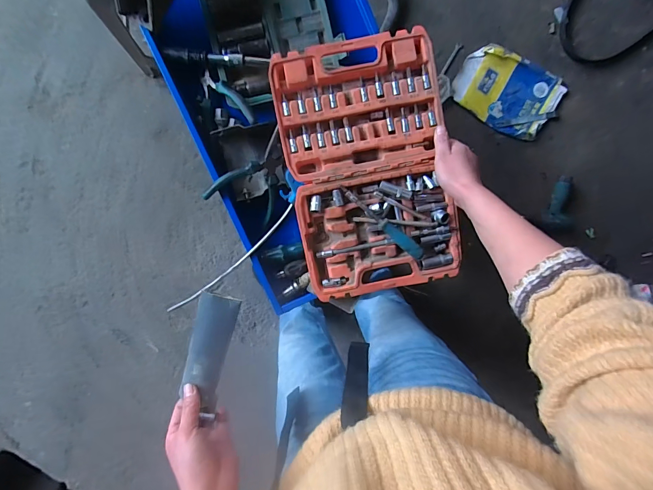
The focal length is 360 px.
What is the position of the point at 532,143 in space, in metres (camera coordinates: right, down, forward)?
(0.677, -0.332, 1.178)

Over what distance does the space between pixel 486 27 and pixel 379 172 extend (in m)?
0.970

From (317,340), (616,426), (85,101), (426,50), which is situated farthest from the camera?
(85,101)

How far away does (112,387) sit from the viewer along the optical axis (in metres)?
1.335

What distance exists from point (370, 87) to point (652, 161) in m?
1.264

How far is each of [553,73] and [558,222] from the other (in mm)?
483

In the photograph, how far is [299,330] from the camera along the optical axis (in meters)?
0.837

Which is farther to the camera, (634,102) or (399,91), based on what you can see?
(634,102)

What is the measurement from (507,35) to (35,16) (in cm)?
157.1

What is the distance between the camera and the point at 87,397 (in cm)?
132.8

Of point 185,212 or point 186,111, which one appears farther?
point 185,212

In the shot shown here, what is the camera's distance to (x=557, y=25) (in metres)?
1.127

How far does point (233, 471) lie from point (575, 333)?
36.7 centimetres

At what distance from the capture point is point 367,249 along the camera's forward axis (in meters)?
0.586

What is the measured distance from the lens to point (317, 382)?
66.5cm

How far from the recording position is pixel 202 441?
1.302 feet

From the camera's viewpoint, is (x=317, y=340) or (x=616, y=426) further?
(x=317, y=340)

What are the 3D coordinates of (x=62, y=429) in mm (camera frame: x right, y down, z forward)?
(-979, 685, 1330)

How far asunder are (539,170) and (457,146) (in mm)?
866

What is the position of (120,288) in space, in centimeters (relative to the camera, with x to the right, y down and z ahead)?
(-74.3, 15.5, 129.2)

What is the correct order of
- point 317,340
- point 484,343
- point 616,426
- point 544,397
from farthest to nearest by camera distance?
point 484,343
point 317,340
point 544,397
point 616,426

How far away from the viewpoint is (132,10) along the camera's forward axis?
0.547 meters

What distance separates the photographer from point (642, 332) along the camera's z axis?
265 millimetres
